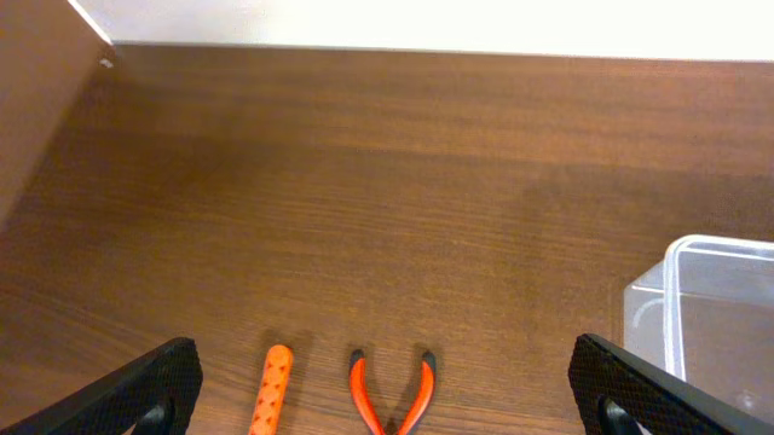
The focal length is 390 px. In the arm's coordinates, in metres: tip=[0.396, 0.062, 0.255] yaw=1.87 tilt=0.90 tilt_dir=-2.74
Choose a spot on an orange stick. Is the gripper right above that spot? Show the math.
Orange stick: pixel (278, 364)
Going straight down, the gripper lands at: (425, 386)
Offset right in the image ~ -0.126 m
Offset up in the image ~ 0.017 m
Image right, in the arm's axes = (cos(yaw), sin(yaw)) = (cos(1.87), sin(1.87)) = (-0.295, 0.956)
Image up, in the arm's axes = (-sin(yaw), cos(yaw)) = (-0.956, -0.295)
Move = offset right * image right + offset up * image up = -0.126 * (-0.295, 0.956) + 0.017 * (-0.956, -0.295) = (0.021, -0.125) m
New position = tip + move = (0.396, 0.062) + (0.021, -0.125) = (0.417, -0.063) m
Distance to move = sqrt(0.021**2 + (-0.125)**2) = 0.127 m
Lined up (within 0.02 m)? 0.127 >= 0.02, so no
